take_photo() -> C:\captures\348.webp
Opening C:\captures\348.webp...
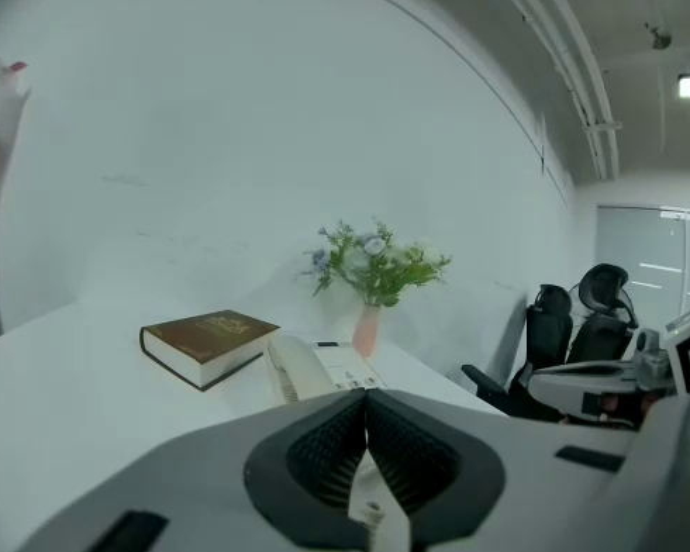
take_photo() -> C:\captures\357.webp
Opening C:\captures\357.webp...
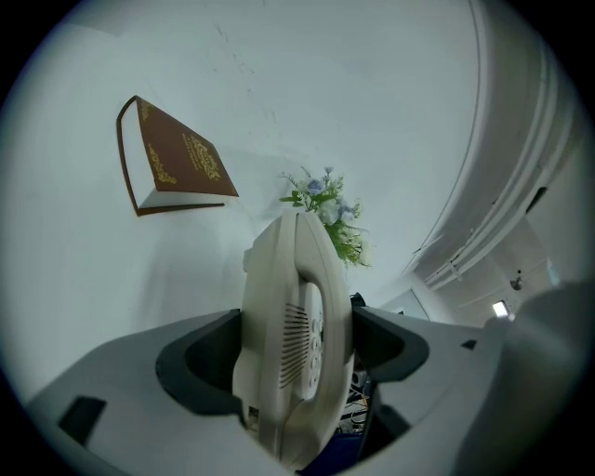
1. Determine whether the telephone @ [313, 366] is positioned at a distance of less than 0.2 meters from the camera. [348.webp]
no
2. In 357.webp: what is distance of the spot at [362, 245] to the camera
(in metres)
0.369
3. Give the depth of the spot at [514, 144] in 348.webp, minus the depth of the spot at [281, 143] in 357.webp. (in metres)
0.607
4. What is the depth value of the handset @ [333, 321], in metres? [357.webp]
0.088
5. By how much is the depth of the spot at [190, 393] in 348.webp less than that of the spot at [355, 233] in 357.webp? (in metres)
0.158
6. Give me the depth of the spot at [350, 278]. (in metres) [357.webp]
1.280
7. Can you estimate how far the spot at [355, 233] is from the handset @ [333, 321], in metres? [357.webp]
0.350
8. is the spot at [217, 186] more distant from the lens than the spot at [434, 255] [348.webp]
yes
